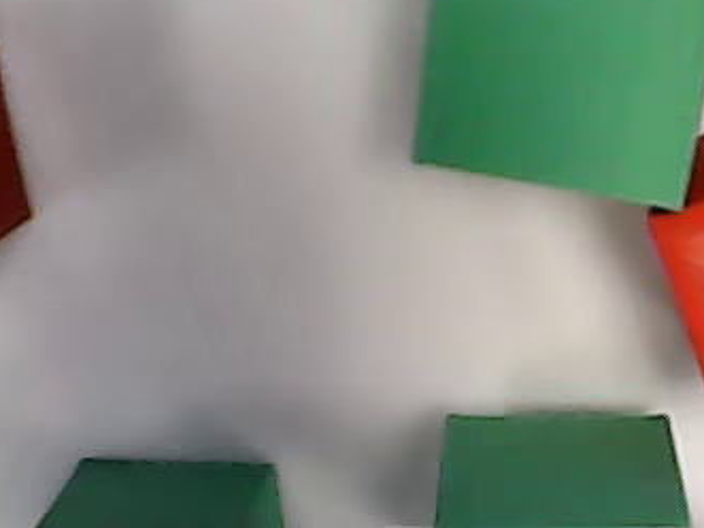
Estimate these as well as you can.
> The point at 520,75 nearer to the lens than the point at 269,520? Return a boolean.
true
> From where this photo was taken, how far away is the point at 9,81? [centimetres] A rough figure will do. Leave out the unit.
11
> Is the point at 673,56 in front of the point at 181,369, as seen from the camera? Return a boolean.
true
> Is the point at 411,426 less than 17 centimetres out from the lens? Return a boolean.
true
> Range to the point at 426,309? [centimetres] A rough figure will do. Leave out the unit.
11
